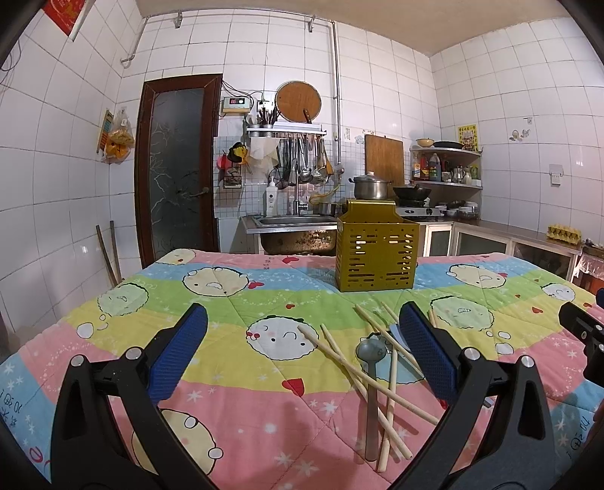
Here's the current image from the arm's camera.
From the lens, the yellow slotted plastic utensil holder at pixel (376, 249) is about 41 centimetres away.
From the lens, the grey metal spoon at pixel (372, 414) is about 15 centimetres away.
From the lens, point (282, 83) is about 154 centimetres away.
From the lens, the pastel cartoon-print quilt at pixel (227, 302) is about 36 centimetres away.
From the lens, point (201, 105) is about 141 centimetres away.
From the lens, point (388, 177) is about 193 centimetres away.
